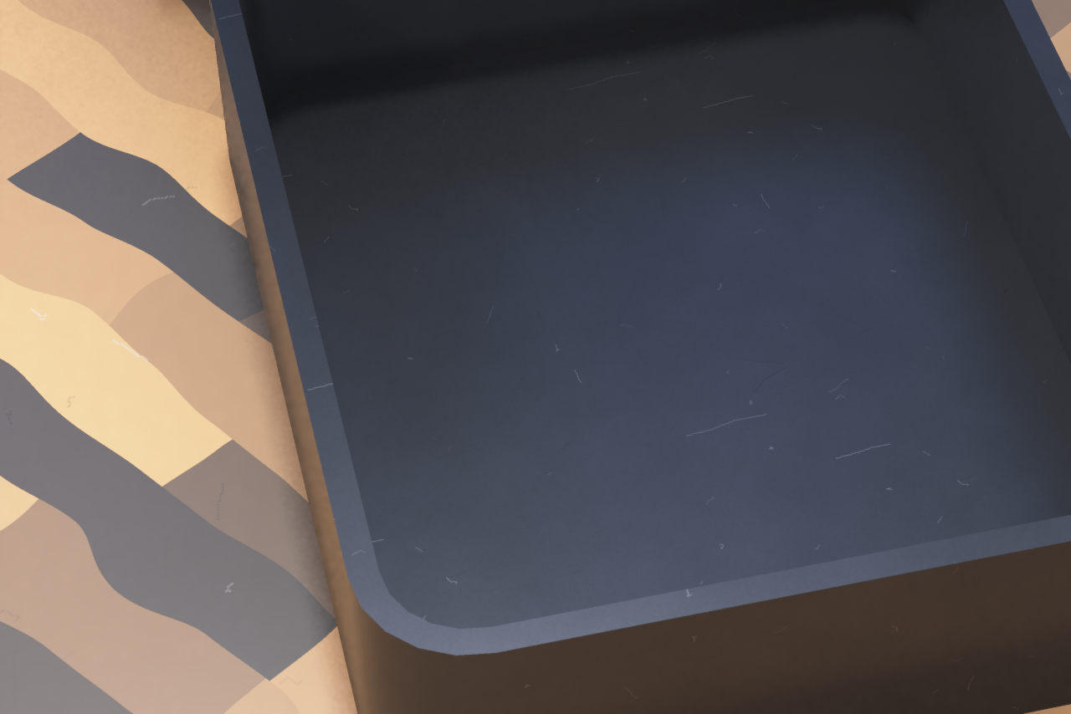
<question>Give me the range from the camera to the point at <288, 680>.
[A] 0.486 meters
[B] 1.462 meters
[C] 0.843 meters</question>
<answer>[C]</answer>
<question>For this photo, is the point at <496, 2> or the point at <307, 372> closer to the camera?
[A] the point at <496, 2>
[B] the point at <307, 372></question>
<answer>[B]</answer>
<question>what depth is the point at <867, 707> at
[A] 0.813 meters
[B] 0.444 meters</question>
<answer>[A]</answer>
<question>From where this photo was taken, how far away is the point at <143, 621>?
[A] 0.856 meters
[B] 1.497 meters</question>
<answer>[A]</answer>
<question>depth from camera for the point at <483, 406>
[A] 0.479 meters
[B] 1.694 meters
[C] 0.901 meters</question>
<answer>[C]</answer>
<question>If you stretched a string from the point at <219, 121> straight to the point at <143, 621>, how long would it be?
[A] 0.193 meters
[B] 0.102 meters
[C] 0.365 meters</question>
<answer>[A]</answer>
